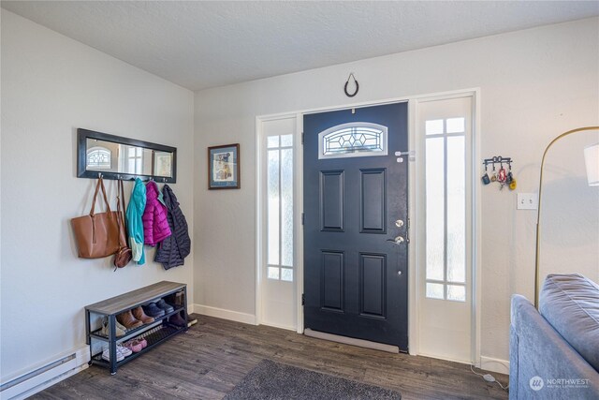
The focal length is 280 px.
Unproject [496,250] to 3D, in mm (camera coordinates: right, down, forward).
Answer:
(1521, 390, 2174)

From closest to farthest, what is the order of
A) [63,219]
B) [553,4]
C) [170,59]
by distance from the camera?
1. [553,4]
2. [63,219]
3. [170,59]

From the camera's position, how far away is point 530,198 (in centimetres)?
209

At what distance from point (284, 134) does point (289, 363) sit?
82.7 inches

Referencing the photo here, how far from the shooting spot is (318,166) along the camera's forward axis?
8.93 ft

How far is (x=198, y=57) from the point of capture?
2.52 metres

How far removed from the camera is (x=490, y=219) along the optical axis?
2189 millimetres

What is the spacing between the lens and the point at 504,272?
215cm

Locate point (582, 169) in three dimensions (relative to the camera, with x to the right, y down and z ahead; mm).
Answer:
(2001, -218, 1989)

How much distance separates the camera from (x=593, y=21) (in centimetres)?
196

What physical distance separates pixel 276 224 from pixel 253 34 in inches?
68.0

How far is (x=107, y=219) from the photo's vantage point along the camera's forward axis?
7.78 feet

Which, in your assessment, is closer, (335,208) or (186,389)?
(186,389)

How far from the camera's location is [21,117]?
1.93 m

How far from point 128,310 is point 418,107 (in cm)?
299

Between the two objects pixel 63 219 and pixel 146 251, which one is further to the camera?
pixel 146 251

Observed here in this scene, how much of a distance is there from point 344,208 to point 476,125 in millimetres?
1242

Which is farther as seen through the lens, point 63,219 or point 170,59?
point 170,59

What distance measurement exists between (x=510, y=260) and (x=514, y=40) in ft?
5.46

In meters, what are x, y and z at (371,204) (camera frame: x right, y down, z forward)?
(0.64, 0.04, 2.53)

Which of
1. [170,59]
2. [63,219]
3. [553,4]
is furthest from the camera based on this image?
[170,59]

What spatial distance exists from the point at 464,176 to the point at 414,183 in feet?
1.27

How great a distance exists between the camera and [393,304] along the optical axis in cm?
244
